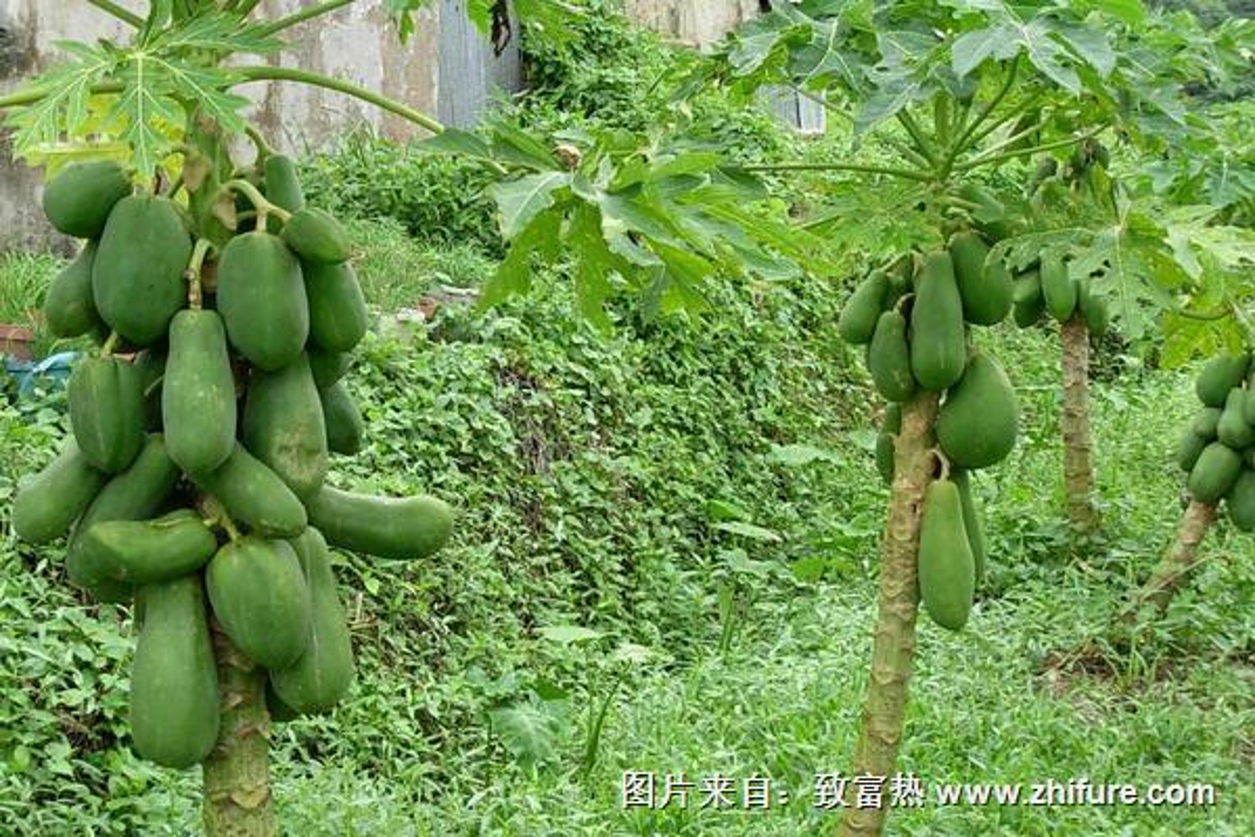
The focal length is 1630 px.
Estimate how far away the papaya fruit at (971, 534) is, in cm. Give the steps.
Edge pixels: (956, 469), (983, 582)
Real size ≈ 21.8 cm
Size in the image = √((983 - 956)² + (582 - 469)²) = 116 px
Distance = focal length × real size / size in the image = 1630 × 21.8 / 116 = 306.3 cm
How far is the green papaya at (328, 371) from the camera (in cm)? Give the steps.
Edge pixels: (320, 349), (320, 390)
Real size ≈ 5.3 cm
Size in the image = 390 - 349 = 41 px
Distance = focal length × real size / size in the image = 1630 × 5.3 / 41 = 210.7 cm
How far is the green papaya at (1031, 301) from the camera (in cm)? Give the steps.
Edge pixels: (1030, 269), (1029, 327)
Real size ≈ 20.7 cm
Size in the image = √((1030 - 1029)² + (327 - 269)²) = 58 px
Distance = focal length × real size / size in the image = 1630 × 20.7 / 58 = 581.7 cm
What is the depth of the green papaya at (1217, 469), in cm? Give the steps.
Edge pixels: (1229, 447), (1199, 501)
Real size ≈ 20.5 cm
Size in the image = √((1229 - 1199)² + (501 - 447)²) = 62 px
Distance = focal length × real size / size in the image = 1630 × 20.5 / 62 = 539.0 cm
